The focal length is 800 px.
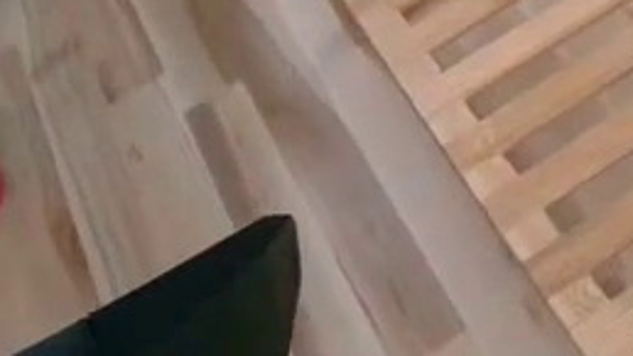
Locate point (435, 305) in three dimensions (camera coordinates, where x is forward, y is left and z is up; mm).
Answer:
(439, -66, -70)

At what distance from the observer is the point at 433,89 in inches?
11.76

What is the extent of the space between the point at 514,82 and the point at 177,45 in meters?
0.345

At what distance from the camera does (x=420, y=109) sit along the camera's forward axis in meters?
0.297

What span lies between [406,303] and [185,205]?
0.527 ft

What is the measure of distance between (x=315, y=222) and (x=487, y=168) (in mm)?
223

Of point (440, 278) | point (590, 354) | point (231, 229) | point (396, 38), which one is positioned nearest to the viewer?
point (590, 354)

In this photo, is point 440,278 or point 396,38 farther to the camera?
point 440,278

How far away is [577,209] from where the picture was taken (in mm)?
260

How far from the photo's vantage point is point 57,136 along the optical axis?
1.934ft

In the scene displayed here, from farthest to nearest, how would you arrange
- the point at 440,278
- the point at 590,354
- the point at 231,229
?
the point at 231,229 > the point at 440,278 > the point at 590,354

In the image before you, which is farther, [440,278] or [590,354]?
[440,278]

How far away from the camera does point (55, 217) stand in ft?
1.830

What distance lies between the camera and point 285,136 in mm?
524

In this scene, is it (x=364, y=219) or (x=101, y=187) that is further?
(x=101, y=187)

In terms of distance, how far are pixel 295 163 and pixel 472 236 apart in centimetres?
12.6

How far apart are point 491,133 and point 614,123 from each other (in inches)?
1.74

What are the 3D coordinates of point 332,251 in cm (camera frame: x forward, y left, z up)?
(47.6, -1.1, -4.2)

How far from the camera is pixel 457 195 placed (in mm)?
462

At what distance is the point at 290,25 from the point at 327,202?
143mm

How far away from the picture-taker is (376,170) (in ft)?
1.604

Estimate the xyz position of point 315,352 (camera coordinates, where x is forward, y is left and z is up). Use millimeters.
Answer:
(453, -2, -94)

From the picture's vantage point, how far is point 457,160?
282 mm
